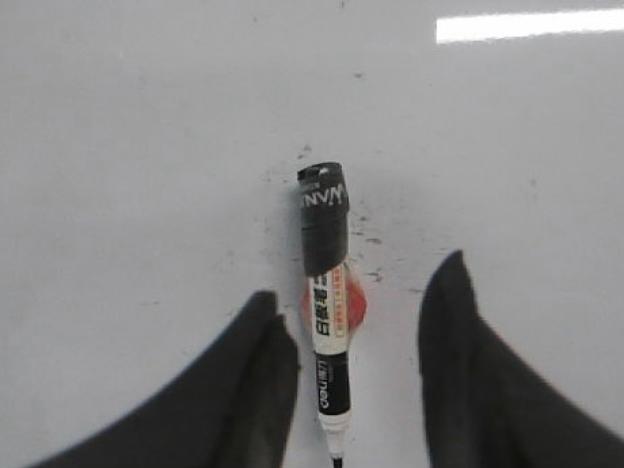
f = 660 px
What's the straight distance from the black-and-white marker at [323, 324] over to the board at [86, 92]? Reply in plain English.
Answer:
They're about 14.3 centimeters apart.
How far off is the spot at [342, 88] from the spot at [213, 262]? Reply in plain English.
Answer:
That's roughly 9.8 centimeters.
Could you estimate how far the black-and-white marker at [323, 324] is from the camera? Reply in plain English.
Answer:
It's roughly 28.3 centimeters from the lens.
